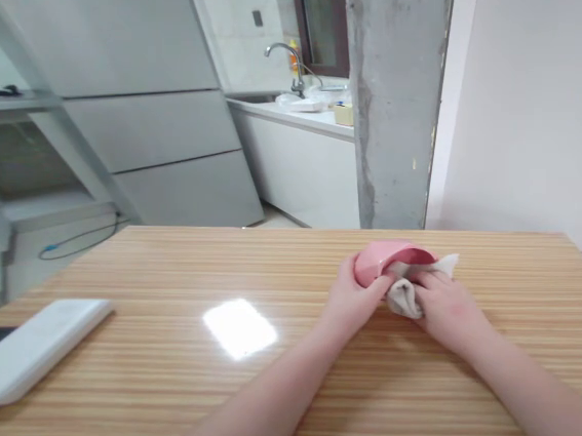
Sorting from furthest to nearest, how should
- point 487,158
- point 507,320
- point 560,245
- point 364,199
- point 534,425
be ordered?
point 364,199
point 487,158
point 560,245
point 507,320
point 534,425

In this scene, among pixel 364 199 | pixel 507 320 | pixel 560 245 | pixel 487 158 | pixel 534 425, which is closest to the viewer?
pixel 534 425

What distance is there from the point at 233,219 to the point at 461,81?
1.45 m

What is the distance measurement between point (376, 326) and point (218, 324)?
0.21 metres

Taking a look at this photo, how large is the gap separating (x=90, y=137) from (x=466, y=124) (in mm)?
1365

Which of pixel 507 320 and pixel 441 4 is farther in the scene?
pixel 441 4

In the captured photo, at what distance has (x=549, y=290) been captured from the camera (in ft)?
1.21

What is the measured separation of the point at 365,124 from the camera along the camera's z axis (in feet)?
2.55

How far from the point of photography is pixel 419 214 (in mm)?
783

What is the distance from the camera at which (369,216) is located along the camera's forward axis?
3.245ft

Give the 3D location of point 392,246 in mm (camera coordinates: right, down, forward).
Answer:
(124, 47, 373)

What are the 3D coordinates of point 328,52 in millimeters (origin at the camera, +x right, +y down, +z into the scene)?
(226, -1267, 1886)

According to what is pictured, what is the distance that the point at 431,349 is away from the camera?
0.34 m

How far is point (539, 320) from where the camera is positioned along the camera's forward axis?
331 millimetres

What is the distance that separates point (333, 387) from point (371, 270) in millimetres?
163

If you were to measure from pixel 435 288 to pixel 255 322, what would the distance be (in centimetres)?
24.9

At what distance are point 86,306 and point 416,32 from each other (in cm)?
75.5

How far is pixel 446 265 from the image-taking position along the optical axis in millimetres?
365

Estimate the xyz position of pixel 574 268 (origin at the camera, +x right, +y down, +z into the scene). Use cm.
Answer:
(43.9, 10.6, 39.2)

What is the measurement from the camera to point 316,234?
62.4cm

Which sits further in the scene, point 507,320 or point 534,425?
point 507,320

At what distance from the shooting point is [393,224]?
895 millimetres

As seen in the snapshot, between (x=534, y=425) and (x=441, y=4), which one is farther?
(x=441, y=4)
